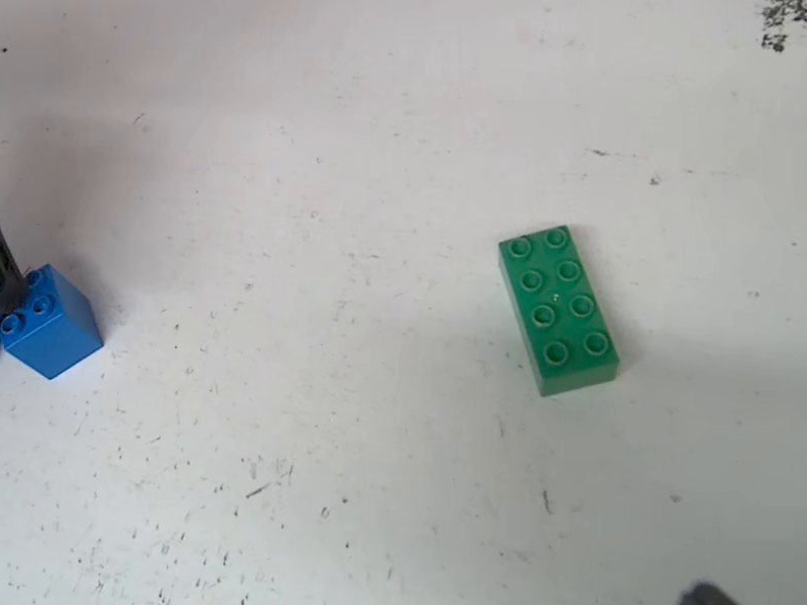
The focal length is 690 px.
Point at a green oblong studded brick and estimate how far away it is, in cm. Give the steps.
Location: (557, 311)
Opposite edges: (534, 233), (583, 386)
Size in pixels = √((583 - 534)² + (386 - 233)²) = 161 px
Physical size ≈ 6.5 cm
Distance from the camera = focal length × physical size / size in pixels = 690 × 6.5 / 161 = 27.9 cm
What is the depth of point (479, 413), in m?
0.296
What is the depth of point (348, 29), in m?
0.432
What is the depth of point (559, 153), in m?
0.352
